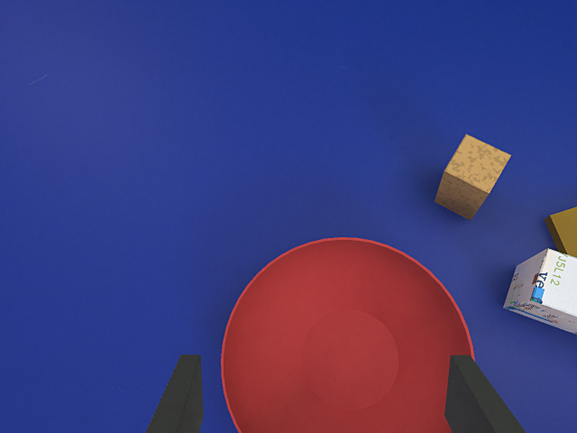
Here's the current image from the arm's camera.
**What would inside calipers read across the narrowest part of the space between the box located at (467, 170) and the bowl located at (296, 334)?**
47 mm.

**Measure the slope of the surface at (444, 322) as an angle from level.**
57°.

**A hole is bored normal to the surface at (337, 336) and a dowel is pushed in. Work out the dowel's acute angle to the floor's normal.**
0°.

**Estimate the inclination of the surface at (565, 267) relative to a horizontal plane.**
0°.

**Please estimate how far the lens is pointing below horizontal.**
73°.

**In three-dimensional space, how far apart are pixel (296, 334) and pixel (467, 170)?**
146 mm.

